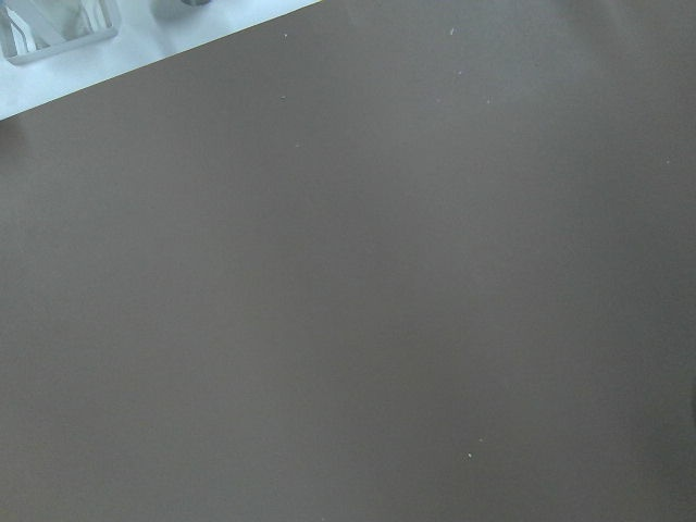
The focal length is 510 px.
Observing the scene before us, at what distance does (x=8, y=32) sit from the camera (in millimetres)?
572

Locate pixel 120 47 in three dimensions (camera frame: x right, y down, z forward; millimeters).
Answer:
(-263, -249, 580)

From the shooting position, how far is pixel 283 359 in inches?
17.80

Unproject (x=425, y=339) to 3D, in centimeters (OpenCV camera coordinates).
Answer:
(7.0, 6.8, 45.6)

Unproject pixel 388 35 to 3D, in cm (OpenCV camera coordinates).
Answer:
(3.9, -22.2, 49.0)

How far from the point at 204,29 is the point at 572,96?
409 mm

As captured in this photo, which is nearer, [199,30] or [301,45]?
[301,45]

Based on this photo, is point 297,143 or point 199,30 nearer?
point 297,143

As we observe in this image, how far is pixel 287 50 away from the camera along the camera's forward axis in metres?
0.487

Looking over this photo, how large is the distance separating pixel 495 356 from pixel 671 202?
0.734 ft

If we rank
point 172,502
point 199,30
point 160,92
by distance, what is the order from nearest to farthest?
point 172,502
point 160,92
point 199,30

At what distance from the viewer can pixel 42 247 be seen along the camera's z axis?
460 millimetres

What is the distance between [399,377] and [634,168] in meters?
0.298

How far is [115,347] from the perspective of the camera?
0.451 metres

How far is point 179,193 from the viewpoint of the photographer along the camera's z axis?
1.537 ft

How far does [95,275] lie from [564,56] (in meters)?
0.490

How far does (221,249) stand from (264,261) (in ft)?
0.136

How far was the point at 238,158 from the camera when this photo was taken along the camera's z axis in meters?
0.473

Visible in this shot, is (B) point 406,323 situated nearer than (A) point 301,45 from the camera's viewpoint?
Yes

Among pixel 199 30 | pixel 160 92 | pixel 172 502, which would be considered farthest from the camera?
pixel 199 30

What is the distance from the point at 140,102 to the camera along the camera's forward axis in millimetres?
478

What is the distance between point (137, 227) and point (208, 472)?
22.7 cm

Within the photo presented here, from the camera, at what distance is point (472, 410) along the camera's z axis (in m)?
0.450
